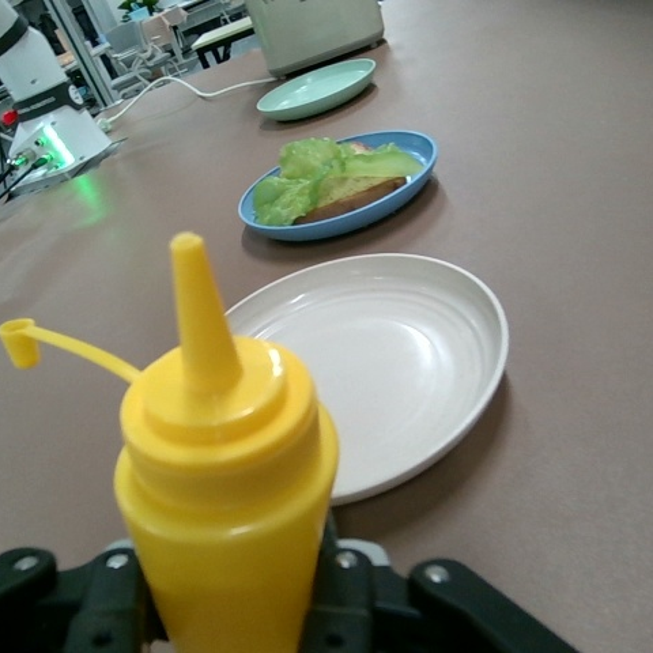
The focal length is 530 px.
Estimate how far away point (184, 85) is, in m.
1.435
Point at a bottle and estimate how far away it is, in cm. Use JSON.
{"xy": [223, 476], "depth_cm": 8.6}
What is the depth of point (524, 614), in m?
0.098
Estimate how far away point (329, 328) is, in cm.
35.3
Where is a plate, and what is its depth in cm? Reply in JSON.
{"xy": [400, 195], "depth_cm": 43.9}
